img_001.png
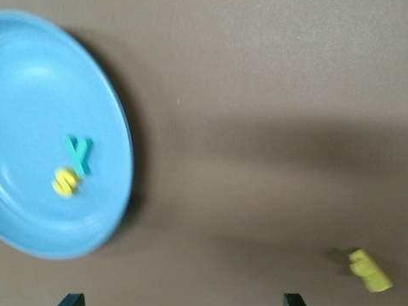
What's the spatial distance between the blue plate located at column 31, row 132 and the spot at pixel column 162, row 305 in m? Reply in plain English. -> Looks like 0.191m.
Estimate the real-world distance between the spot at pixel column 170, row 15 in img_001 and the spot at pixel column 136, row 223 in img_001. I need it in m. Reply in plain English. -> I get 0.165m.
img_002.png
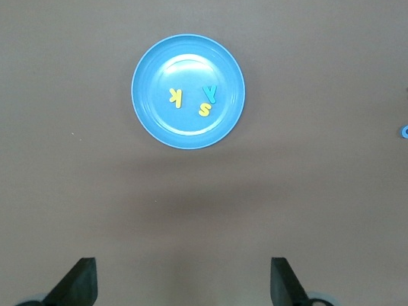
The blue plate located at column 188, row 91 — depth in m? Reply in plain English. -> Roughly 0.530m.
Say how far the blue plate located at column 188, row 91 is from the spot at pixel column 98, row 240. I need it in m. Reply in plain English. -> Approximately 0.352m.
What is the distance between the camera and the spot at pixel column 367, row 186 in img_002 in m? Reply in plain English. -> The spot at pixel column 367, row 186 in img_002 sits about 0.582m away.
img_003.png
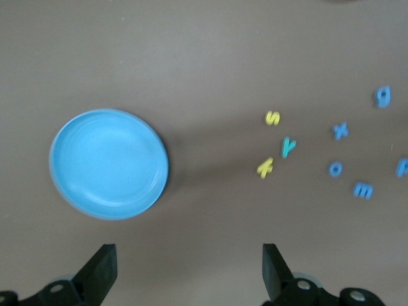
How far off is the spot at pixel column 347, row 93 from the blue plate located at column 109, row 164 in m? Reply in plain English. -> Just about 0.453m.
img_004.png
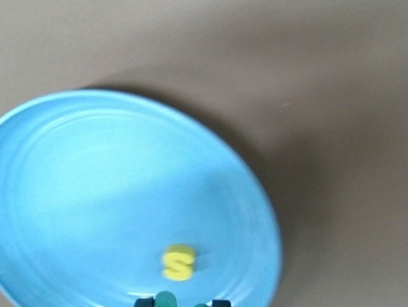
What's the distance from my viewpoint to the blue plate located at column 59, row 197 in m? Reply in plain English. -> Roughly 0.258m.
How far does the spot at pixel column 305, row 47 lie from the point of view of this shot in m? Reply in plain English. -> It's 0.205m away.
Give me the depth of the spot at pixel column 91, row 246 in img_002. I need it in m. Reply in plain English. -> Roughly 0.602m from the viewpoint.
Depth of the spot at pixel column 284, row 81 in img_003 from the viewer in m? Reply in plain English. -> 0.435m or so.
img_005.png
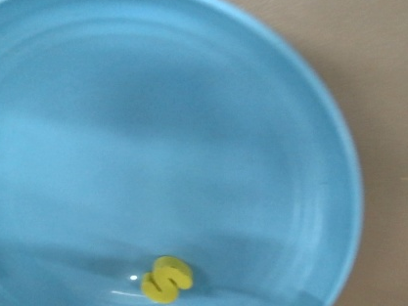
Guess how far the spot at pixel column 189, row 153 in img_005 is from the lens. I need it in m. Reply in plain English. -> Looks like 0.165m.
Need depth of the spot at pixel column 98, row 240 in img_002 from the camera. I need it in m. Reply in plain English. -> Estimated at 0.600m.
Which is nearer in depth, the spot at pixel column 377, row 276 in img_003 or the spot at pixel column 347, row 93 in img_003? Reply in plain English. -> The spot at pixel column 347, row 93 in img_003, I think.
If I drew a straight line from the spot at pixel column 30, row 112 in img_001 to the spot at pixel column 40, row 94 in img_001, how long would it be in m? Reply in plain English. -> The distance is about 0.020m.
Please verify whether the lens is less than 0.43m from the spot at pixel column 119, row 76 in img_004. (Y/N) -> Y.
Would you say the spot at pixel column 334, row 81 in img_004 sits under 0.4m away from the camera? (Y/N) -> Y.
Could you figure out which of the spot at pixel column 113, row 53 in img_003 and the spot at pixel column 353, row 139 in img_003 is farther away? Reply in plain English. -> That's the spot at pixel column 353, row 139 in img_003.
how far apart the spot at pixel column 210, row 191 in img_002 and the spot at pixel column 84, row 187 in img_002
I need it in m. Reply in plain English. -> Roughly 0.246m.
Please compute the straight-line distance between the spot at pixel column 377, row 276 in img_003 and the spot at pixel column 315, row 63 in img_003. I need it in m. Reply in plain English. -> Around 0.493m.
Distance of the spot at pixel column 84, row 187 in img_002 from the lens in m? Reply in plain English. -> The camera is 0.574m from the spot at pixel column 84, row 187 in img_002.
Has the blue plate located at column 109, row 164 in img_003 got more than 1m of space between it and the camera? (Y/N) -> N.
